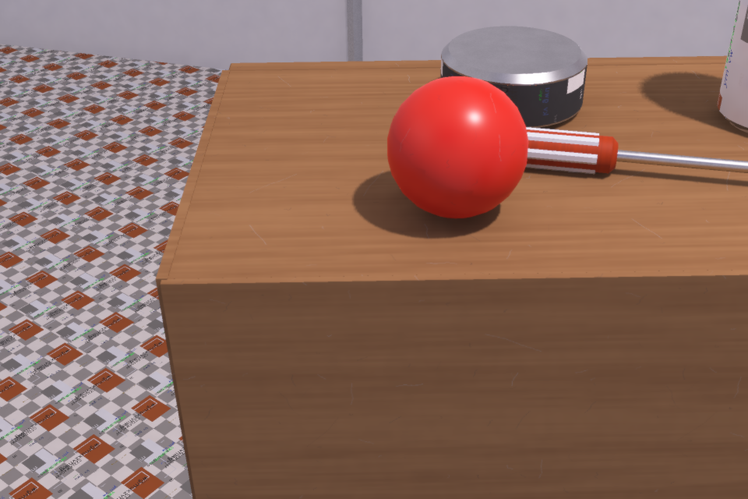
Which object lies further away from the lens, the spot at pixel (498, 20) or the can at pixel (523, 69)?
The spot at pixel (498, 20) is farther.
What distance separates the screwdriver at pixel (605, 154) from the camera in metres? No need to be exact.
Maybe 0.5 meters.
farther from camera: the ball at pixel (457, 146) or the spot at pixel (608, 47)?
I think the spot at pixel (608, 47).
